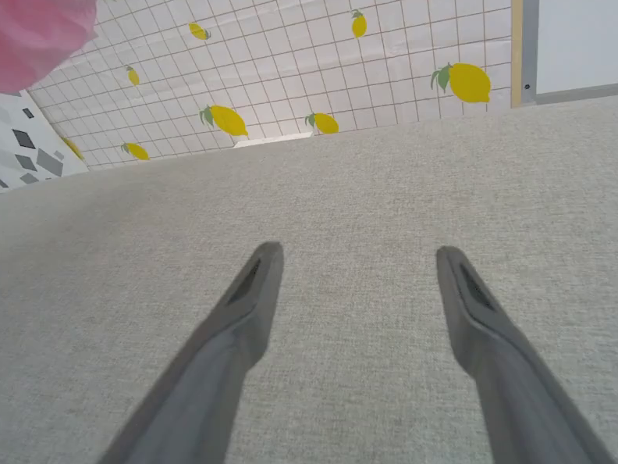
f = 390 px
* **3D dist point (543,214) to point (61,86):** 1219 mm
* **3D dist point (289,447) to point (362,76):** 779 mm
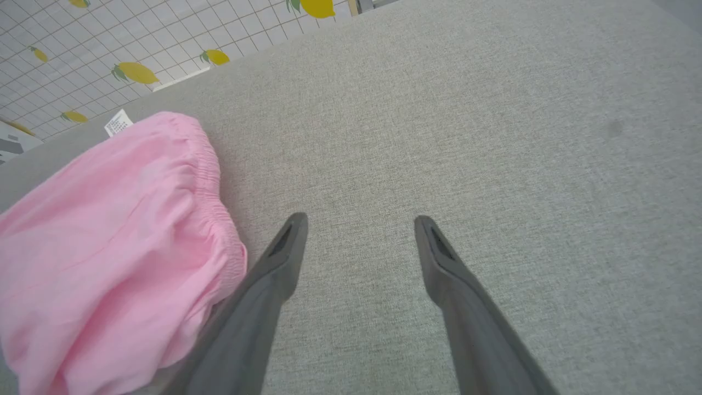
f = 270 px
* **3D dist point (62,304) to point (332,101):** 230 mm
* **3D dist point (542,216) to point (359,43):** 235 mm
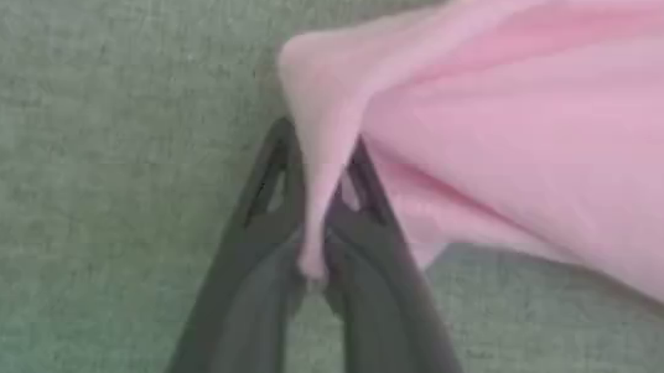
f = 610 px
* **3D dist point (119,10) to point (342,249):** 68 mm
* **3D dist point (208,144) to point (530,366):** 79 mm
